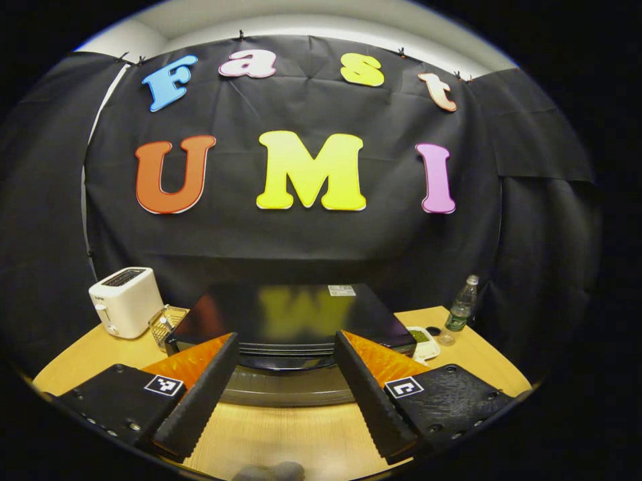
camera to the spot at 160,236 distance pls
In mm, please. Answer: 549 mm.
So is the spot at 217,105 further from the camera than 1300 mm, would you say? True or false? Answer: False.
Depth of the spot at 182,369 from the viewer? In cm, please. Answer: 7.2 cm.
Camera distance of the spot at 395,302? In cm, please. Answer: 71.8 cm.
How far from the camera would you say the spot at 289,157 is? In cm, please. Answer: 61.9 cm.
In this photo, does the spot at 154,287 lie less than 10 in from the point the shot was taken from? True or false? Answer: False.
